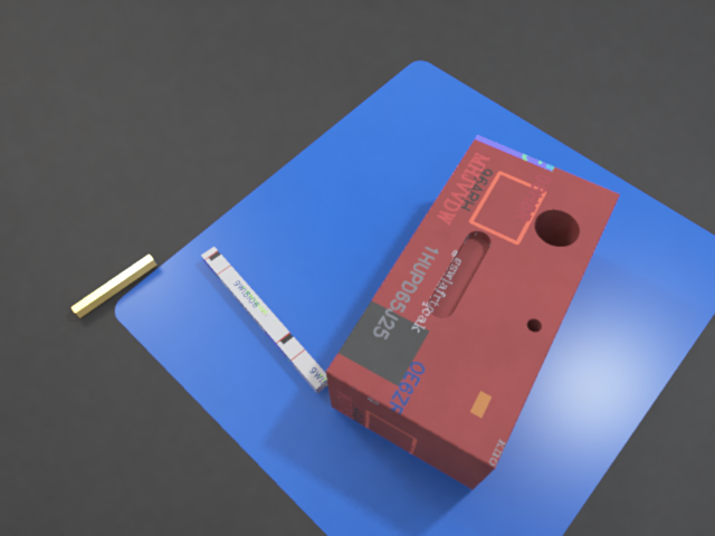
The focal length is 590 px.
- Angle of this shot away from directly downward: 29 deg
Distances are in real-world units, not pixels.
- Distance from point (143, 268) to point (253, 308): 0.07 m
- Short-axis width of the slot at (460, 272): 0.01 m
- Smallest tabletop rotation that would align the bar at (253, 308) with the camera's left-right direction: 49 deg
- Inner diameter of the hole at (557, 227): 0.02 m
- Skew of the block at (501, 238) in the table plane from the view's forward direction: 31 deg
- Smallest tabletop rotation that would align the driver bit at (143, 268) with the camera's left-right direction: 42 deg
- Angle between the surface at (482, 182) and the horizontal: 0 deg
